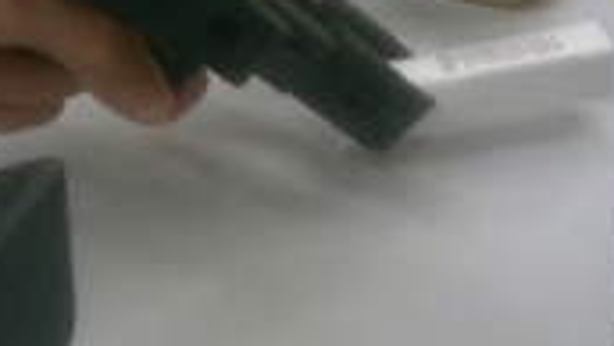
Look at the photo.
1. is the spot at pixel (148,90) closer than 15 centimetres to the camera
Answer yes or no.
no
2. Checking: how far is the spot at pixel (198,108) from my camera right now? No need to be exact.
~30 centimetres
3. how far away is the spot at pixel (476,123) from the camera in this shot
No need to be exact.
~25 centimetres
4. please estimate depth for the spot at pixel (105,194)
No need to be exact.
~27 centimetres
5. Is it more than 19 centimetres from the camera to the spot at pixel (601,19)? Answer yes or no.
yes
